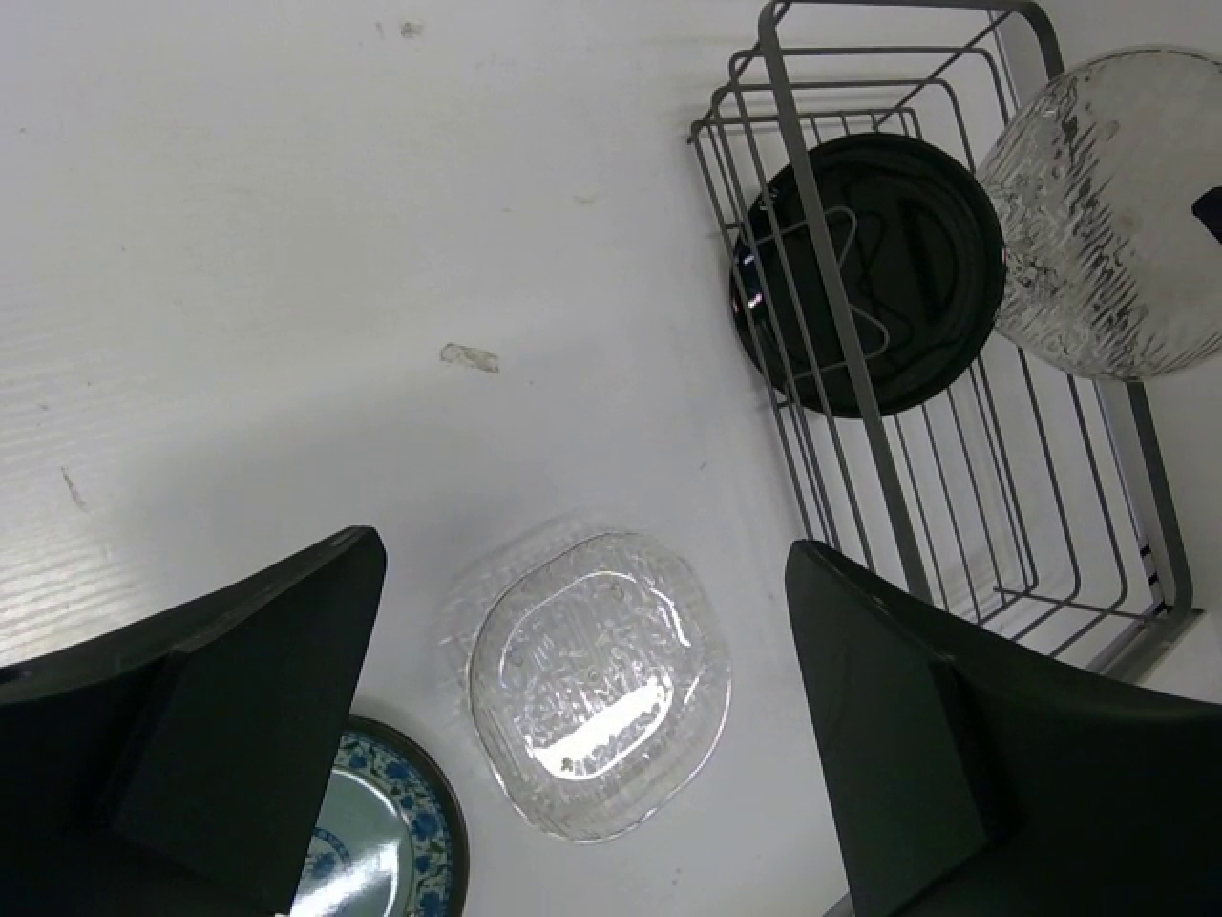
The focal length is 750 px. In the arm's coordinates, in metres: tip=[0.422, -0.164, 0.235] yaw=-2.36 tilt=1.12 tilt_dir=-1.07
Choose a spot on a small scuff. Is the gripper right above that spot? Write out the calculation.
Small scuff: at (472, 358)
Going straight down, the gripper lands at: (357, 566)
Gap right in the image: about 0.049 m
Gap up in the image: about 0.103 m
Image right, in the arm's axes = (cos(yaw), sin(yaw)) = (cos(-2.36), sin(-2.36)) = (-0.710, -0.704)
Image up, in the arm's axes = (-sin(yaw), cos(yaw)) = (0.704, -0.710)
Move = gap right * image right + gap up * image up = 0.049 * (-0.710, -0.704) + 0.103 * (0.704, -0.710) = (0.038, -0.108) m
New position = tip + move = (0.422, -0.164) + (0.038, -0.108) = (0.460, -0.272) m
Distance to move = sqrt(0.038^2 + (-0.108)^2) = 0.114 m
Lined up (within 0.02 m)? 0.114 >= 0.02, so no
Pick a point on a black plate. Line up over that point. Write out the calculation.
Black plate: at (923, 266)
Going straight down, the gripper lands at: (357, 566)
Gap right in the image: about 0.251 m
Gap up in the image: about 0.157 m
Image right, in the arm's axes = (cos(yaw), sin(yaw)) = (cos(-2.36), sin(-2.36)) = (-0.710, -0.704)
Image up, in the arm's axes = (-sin(yaw), cos(yaw)) = (0.704, -0.710)
Move = gap right * image right + gap up * image up = 0.251 * (-0.710, -0.704) + 0.157 * (0.704, -0.710) = (-0.068, -0.288) m
New position = tip + move = (0.422, -0.164) + (-0.068, -0.288) = (0.354, -0.452) m
Distance to move = sqrt((-0.068)^2 + (-0.288)^2) = 0.296 m
Lined up to begin with (within 0.02 m)? 0.296 >= 0.02, so no
